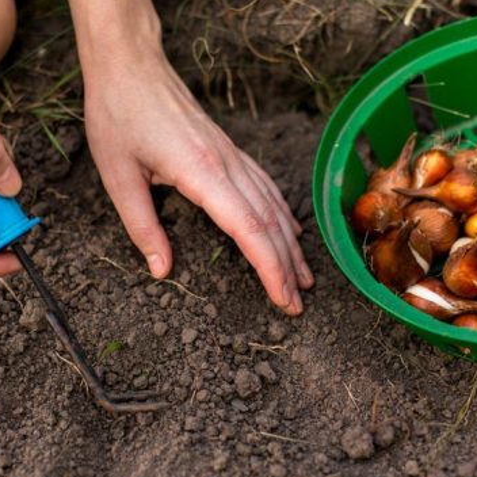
<question>Estimate the distance from the camera to the curved metal tine at x=80, y=354. (in m) Just the number.</question>
<answer>0.837</answer>
<question>Estimate the distance from the camera to the point at x=221, y=202. (in m) Just the number.</question>
<answer>0.864</answer>
<question>Estimate the distance from the camera to the point at x=385, y=363. (in m) Just the number.</question>
<answer>0.875</answer>
<question>Estimate the distance from the camera to the point at x=442, y=449. (in m) Just the number.</question>
<answer>0.835</answer>
